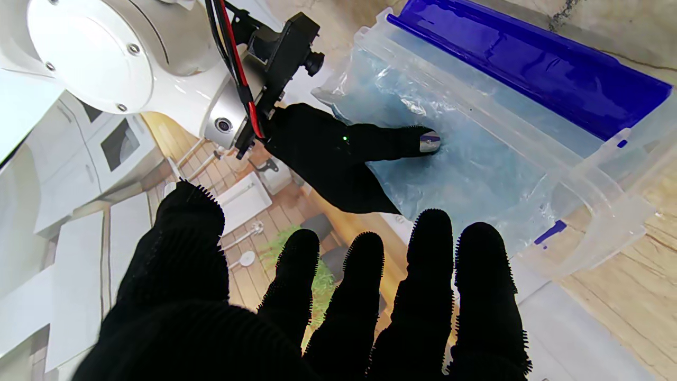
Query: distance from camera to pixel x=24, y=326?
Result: Around 609 mm
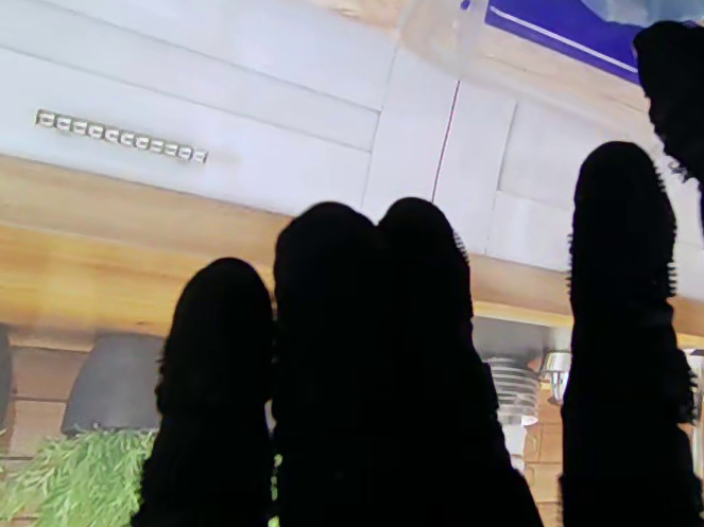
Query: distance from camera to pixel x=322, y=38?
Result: Around 337 mm
